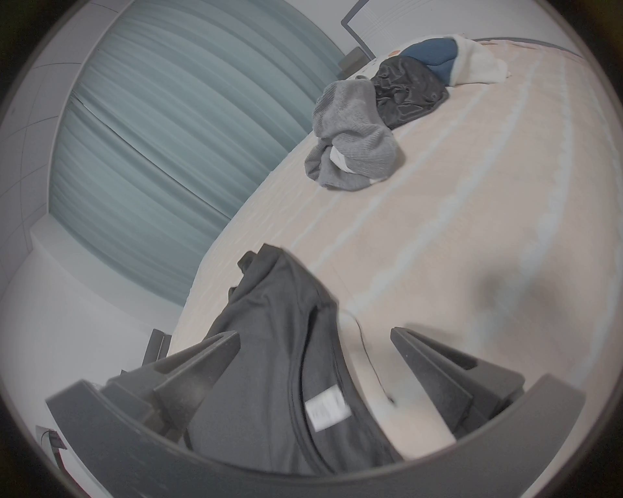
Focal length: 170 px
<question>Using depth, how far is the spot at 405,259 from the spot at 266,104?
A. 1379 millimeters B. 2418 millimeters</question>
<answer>A</answer>
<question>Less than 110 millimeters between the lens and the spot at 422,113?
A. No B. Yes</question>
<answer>A</answer>
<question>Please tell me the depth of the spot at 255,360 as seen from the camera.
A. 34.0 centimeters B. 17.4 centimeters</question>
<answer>B</answer>
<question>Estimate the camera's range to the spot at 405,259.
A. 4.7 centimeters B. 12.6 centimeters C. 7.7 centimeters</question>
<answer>B</answer>
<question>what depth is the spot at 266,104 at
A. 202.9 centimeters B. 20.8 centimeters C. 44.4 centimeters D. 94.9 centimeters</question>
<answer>D</answer>
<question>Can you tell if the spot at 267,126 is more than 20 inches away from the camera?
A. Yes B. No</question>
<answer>A</answer>
